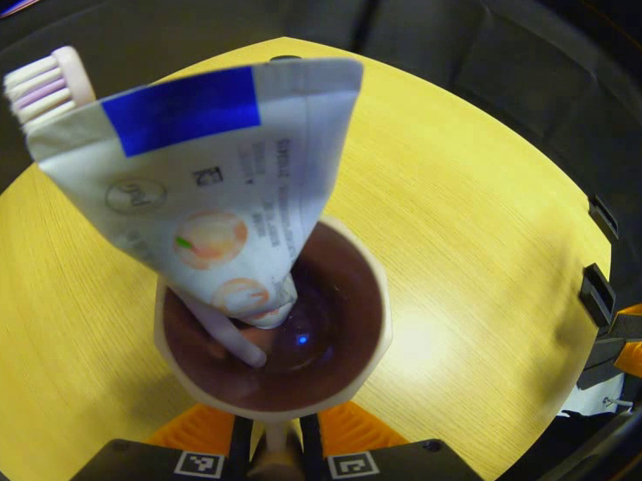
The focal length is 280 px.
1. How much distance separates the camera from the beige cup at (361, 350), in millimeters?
It's roughly 90 mm from the lens.
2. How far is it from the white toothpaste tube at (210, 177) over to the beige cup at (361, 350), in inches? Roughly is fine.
My estimate is 3 in.
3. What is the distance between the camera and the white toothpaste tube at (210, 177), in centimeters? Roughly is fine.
Close to 4 cm.
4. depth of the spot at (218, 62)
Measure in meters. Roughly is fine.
0.36 m, roughly.
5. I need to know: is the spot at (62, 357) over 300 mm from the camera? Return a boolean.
False
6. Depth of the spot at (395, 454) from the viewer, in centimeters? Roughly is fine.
About 6 cm from the camera.
